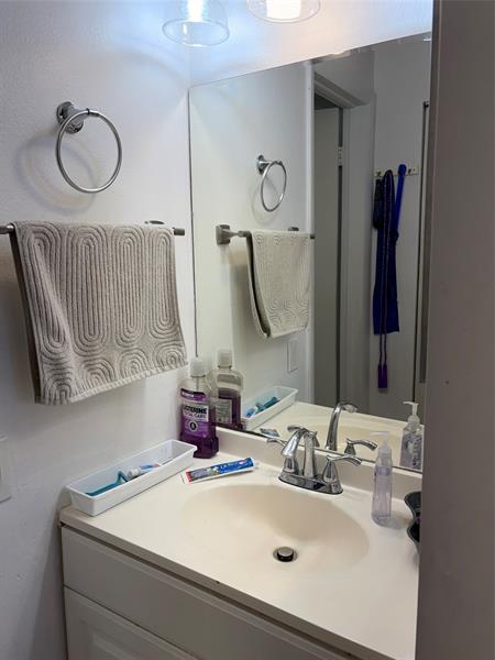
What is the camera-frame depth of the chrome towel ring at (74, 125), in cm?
100.8
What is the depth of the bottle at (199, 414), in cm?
132.6
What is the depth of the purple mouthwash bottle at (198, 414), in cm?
132.6
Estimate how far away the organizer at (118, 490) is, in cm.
117.1
